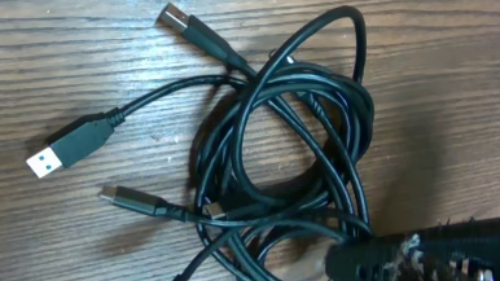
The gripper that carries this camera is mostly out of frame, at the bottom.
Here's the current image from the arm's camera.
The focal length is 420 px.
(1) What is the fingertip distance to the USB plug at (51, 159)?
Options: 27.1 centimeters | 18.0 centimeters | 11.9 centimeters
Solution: 11.9 centimeters
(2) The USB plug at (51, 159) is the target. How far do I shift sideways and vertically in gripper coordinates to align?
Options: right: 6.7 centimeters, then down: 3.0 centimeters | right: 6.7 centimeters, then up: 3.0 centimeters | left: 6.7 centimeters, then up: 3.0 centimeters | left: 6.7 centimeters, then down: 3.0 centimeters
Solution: left: 6.7 centimeters, then down: 3.0 centimeters
